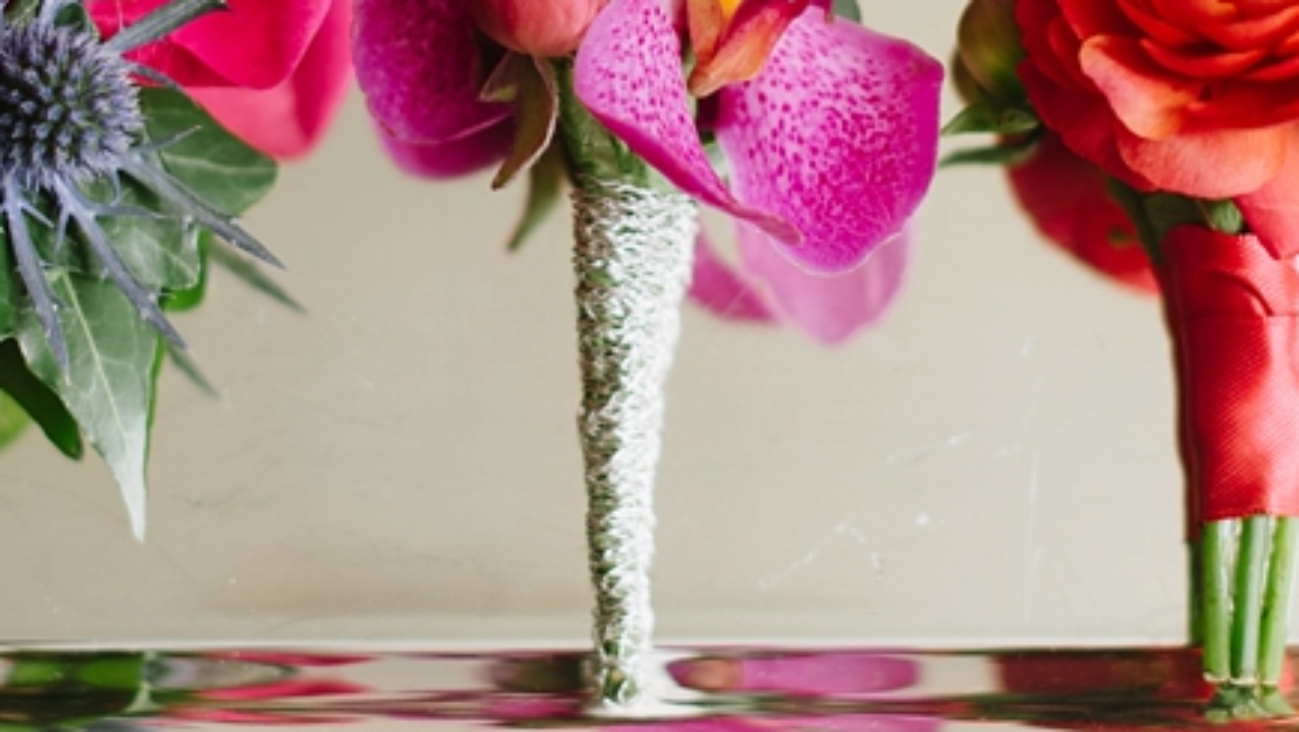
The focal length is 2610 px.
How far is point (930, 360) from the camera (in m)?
0.28
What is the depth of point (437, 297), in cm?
27.5
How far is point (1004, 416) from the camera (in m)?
0.28
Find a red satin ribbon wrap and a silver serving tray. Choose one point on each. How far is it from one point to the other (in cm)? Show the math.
Red satin ribbon wrap: at (1240, 371), depth: about 26.2 cm
Silver serving tray: at (380, 479), depth: about 27.5 cm
Offset across the image: about 8.8 cm
Depth offset = 27.5 - 26.2 = 1.3 cm
Distance = sqrt(offset across the image^2 + depth offset^2) = sqrt(8.8^2 + 1.3^2) = 8.9 cm
